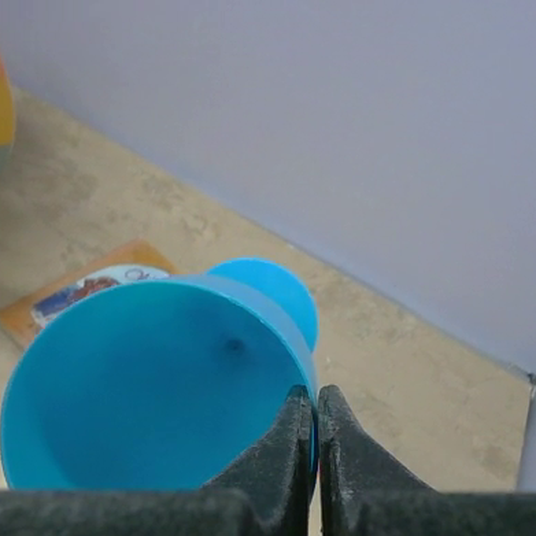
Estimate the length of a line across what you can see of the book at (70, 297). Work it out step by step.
True span ≈ 19.9 cm
Edges: (4, 329), (161, 254)
Apparent span = √((161 − 4)² + (329 − 254)²) = 174 px
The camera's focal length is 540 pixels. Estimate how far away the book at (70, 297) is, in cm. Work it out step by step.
Depth = focal length × true span ÷ apparent span = 540 × 19.9 ÷ 174 = 61.8 cm
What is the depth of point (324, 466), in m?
0.09
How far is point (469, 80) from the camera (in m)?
0.56
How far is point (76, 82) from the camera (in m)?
0.72
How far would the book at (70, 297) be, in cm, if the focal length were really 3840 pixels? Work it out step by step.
Depth = focal length × true span ÷ apparent span = 3840 × 19.9 ÷ 174 = 439.2 cm
